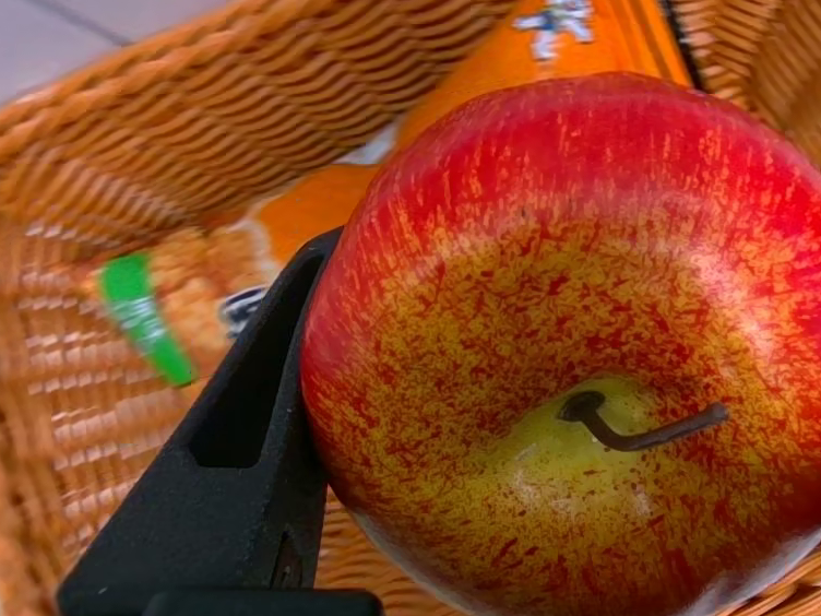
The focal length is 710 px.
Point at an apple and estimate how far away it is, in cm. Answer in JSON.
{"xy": [599, 341], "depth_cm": 7.4}
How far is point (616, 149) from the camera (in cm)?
7.3
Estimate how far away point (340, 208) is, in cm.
21.5
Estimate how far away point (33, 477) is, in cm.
21.8
